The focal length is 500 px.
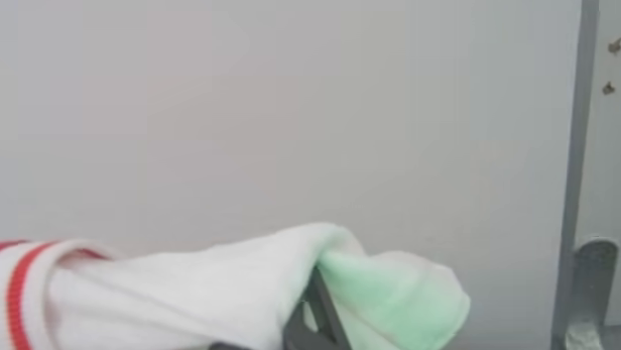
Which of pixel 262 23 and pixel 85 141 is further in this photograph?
pixel 85 141

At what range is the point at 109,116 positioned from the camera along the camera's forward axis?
396 millimetres

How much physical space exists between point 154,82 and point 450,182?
24.8 centimetres

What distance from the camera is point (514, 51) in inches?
13.93

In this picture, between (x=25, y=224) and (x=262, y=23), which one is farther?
(x=25, y=224)

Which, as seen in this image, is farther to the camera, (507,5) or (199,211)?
(199,211)

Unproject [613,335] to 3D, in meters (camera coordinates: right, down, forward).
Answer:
(0.324, 0.172, 0.554)

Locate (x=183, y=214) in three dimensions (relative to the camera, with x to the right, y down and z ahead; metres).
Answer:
(-0.115, 0.036, 0.450)

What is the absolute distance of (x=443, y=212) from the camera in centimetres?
43.5

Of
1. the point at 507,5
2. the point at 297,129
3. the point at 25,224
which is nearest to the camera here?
the point at 507,5

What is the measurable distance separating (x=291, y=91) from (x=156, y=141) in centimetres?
12.2

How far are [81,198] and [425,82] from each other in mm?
314

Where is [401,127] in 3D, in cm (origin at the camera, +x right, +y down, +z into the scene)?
(7.0, -3.6, 39.1)

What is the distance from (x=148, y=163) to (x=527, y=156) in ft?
1.00

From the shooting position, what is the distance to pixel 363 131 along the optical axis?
0.39 metres

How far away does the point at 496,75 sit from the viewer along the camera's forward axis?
36.4 cm

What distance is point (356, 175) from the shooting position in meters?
0.42

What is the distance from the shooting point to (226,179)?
1.396ft

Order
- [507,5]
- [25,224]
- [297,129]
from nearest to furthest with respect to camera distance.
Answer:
[507,5], [297,129], [25,224]

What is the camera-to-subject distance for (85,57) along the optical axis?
0.37 meters

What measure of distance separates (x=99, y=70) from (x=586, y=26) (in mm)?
346

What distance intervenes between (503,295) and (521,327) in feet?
0.17

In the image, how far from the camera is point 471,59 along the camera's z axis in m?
0.36
